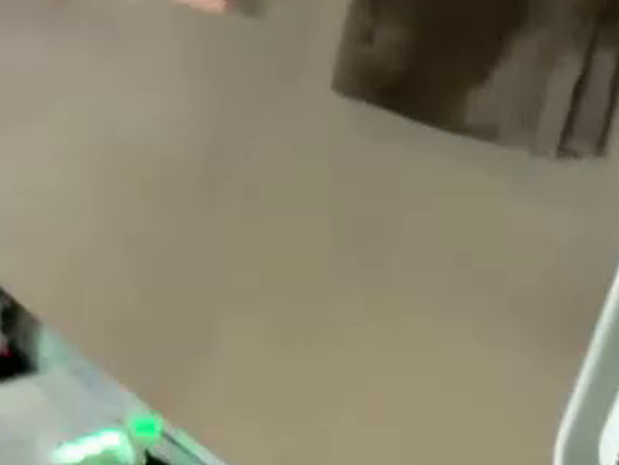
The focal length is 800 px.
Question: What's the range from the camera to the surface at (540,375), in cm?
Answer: 40.2

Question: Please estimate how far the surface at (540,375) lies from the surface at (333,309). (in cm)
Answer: 13.9

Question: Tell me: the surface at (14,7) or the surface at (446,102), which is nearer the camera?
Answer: surface at (446,102)

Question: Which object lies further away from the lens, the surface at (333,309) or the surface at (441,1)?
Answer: surface at (333,309)

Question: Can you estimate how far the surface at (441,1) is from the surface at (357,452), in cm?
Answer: 27.2

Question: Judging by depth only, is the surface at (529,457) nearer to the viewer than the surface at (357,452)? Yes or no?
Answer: yes

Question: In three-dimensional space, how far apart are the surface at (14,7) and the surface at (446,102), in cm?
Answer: 48.7

